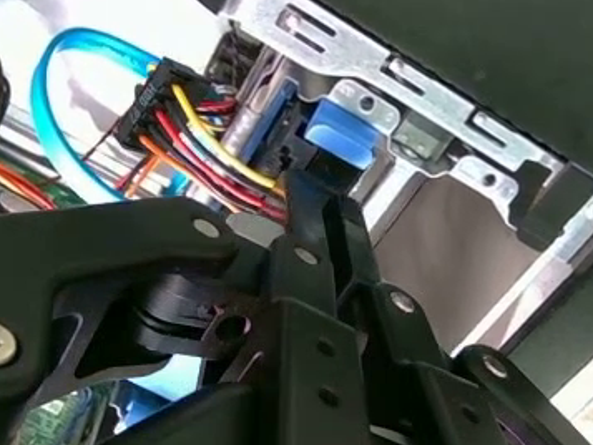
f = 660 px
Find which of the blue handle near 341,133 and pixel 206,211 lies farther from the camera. The blue handle near 341,133
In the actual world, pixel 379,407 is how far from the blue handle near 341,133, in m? 0.069 meters
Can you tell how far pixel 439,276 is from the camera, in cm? 25.5 centimeters
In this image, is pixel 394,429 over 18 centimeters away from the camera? No
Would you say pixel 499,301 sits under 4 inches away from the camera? No
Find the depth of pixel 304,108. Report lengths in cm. 16.1 centimeters
